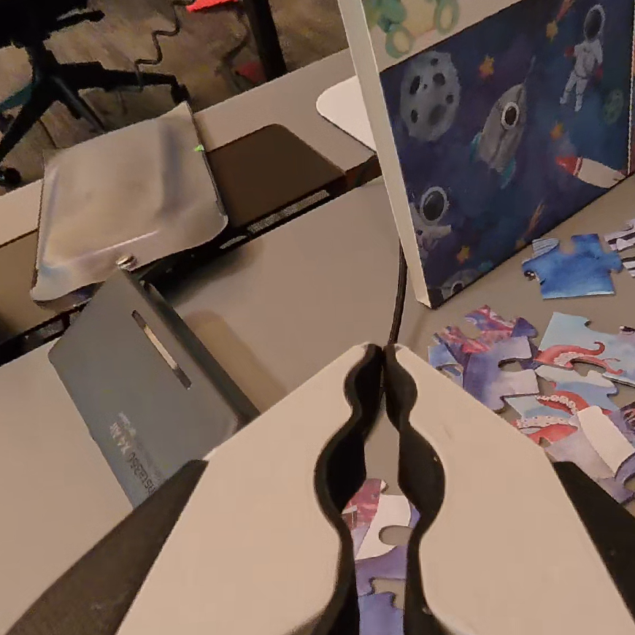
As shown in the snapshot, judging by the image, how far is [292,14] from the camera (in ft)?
8.723

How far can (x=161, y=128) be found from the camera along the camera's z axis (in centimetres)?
46.8

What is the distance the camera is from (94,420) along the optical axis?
10.22 inches

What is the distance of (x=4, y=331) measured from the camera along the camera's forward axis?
0.354 m

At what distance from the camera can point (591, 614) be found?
63mm

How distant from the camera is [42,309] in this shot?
359 mm

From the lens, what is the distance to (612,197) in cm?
32.5

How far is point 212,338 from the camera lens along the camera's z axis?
313mm
